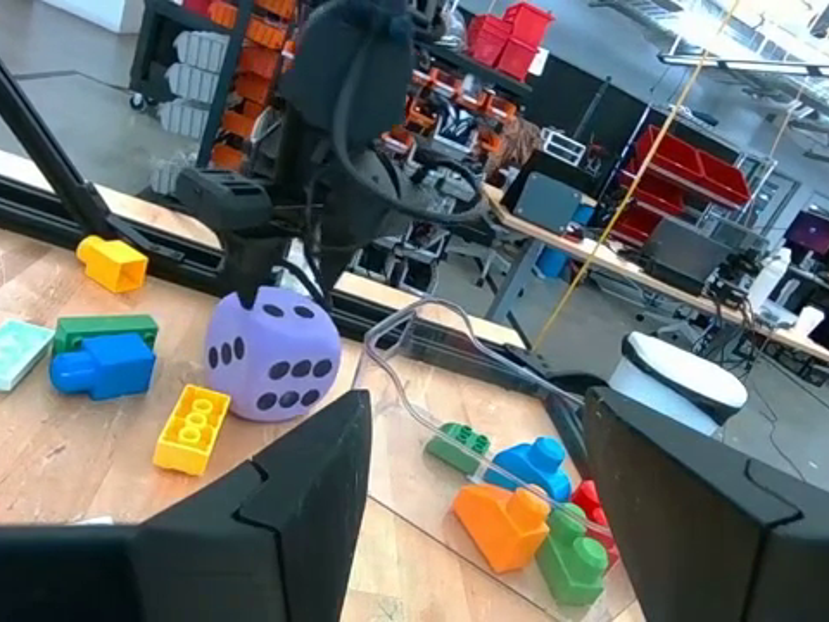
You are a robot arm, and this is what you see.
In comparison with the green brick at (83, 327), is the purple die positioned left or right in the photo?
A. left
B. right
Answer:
B
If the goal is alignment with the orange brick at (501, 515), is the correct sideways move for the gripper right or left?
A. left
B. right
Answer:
B
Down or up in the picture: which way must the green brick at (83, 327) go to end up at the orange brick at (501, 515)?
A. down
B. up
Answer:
A
